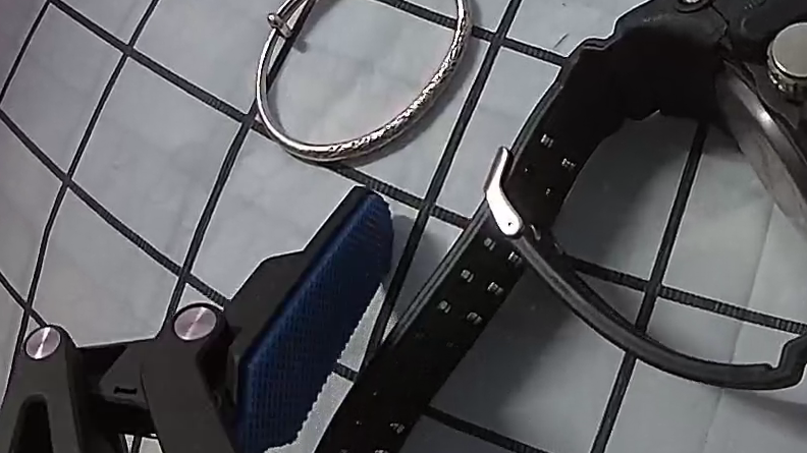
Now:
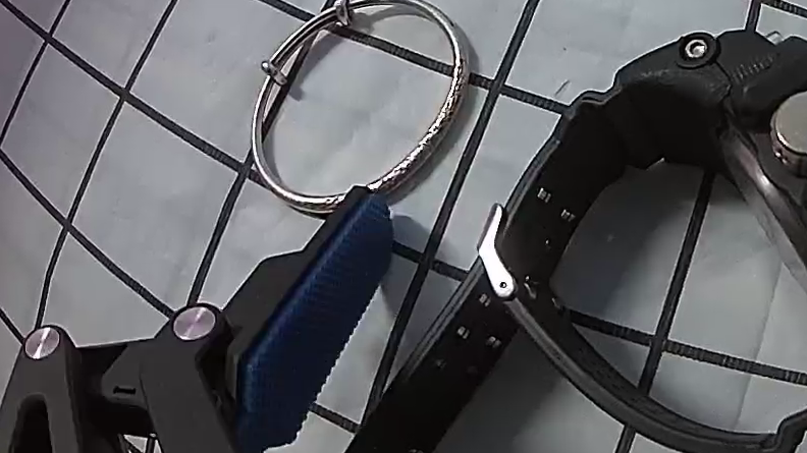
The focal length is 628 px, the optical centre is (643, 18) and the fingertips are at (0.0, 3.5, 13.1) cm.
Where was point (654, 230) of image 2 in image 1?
[649, 180]
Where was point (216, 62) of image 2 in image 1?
[221, 14]
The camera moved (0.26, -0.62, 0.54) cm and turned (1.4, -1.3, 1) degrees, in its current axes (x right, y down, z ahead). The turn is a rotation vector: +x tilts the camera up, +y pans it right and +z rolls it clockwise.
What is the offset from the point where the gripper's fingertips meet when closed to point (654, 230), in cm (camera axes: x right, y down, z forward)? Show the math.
Same point in image 1: (649, 180)
Lens distortion: too large to triangulate
Depth by eye: about 11.7 cm
Right of the camera: about 0.2 cm
Down from the camera: about 4.1 cm
Offset = (right, down, depth) - fingertips = (0.2, 4.1, 11.7) - (0.0, 3.5, 13.1) = (0.2, 0.6, -1.4) cm
Would closing now pinch that exact spot? yes
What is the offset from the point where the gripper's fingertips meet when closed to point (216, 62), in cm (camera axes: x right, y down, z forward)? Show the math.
Same point in image 1: (221, 14)
Lens distortion: too large to triangulate
Depth by eye: about 12.6 cm
Right of the camera: about -10.3 cm
Down from the camera: about 1.1 cm
Offset = (right, down, depth) - fingertips = (-10.3, 1.1, 12.6) - (0.0, 3.5, 13.1) = (-10.3, -2.4, -0.5) cm
Would closing now pinch that exact spot? no
